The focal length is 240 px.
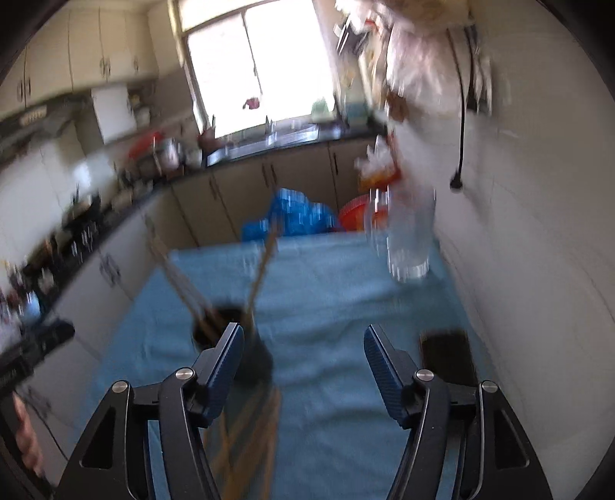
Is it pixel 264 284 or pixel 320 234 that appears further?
pixel 320 234

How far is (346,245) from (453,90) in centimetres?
43.9

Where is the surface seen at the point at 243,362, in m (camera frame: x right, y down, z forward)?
(-0.071, 0.114, 0.256)

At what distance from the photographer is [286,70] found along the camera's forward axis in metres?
1.354

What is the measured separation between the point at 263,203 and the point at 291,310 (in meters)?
1.179

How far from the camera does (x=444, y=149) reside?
0.511 meters

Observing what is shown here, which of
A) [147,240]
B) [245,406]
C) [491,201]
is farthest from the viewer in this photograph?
[147,240]

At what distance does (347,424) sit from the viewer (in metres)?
0.234

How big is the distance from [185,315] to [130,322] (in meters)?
0.174

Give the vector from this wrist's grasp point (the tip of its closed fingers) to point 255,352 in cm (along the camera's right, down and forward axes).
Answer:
(-5.8, 6.8, 13.6)

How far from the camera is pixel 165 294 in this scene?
49.0cm

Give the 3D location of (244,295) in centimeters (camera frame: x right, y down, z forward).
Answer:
(-11.3, 5.7, 44.1)

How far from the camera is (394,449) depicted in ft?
0.640

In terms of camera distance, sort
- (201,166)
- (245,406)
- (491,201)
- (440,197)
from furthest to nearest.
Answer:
(201,166) → (440,197) → (491,201) → (245,406)

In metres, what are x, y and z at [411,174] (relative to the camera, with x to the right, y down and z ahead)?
(0.448, -0.380, 0.856)

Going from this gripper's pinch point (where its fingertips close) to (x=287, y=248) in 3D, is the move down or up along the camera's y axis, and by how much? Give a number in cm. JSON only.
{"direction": "up", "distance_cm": 7.5}

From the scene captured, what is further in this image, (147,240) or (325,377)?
(147,240)

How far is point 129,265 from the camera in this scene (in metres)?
1.034

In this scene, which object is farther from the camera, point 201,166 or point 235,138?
point 235,138

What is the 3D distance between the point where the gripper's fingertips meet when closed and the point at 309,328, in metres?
0.236

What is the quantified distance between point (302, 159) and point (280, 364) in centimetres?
119.3

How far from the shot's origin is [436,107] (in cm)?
36.6

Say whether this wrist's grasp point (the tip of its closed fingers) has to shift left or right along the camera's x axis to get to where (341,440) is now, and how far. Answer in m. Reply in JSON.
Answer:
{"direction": "right", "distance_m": 0.044}

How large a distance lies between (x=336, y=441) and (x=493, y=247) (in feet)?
1.496

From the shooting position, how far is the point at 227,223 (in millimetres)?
1571

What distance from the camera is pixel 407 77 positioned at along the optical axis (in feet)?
1.181

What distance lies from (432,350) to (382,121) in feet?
4.227
